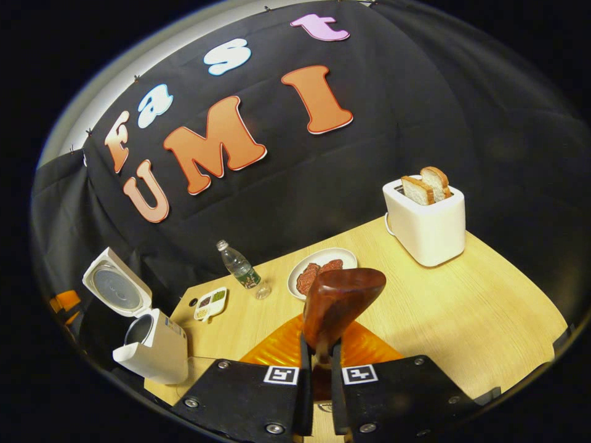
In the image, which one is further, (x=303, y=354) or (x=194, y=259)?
(x=194, y=259)

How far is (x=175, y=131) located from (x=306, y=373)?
85.4 cm

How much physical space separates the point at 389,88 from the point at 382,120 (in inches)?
5.95

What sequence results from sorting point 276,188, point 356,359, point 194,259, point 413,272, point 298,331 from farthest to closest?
point 194,259 → point 276,188 → point 413,272 → point 298,331 → point 356,359

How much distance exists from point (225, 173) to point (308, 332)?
68.0cm

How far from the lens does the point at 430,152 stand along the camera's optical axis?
54.3 cm

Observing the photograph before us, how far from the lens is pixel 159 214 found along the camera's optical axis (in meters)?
0.756

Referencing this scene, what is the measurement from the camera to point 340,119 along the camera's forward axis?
1.808ft

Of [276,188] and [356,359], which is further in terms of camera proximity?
[276,188]

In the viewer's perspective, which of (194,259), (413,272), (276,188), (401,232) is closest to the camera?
(413,272)

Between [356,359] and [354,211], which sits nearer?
[356,359]

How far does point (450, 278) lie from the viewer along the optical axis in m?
0.284

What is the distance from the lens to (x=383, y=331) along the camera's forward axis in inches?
10.60

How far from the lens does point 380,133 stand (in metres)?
0.555

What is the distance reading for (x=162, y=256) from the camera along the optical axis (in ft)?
2.785

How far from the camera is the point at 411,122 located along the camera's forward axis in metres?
0.511

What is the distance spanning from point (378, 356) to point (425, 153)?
2.384ft

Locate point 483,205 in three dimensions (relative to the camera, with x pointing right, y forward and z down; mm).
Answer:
(758, 526, -81)

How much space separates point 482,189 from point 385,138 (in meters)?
0.479

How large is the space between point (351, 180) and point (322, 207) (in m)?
0.150

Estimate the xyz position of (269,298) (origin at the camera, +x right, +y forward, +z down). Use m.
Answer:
(-0.078, 0.527, 0.251)

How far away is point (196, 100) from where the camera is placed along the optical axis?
0.535m

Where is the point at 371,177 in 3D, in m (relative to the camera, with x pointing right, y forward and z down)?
(0.258, 0.627, -0.174)
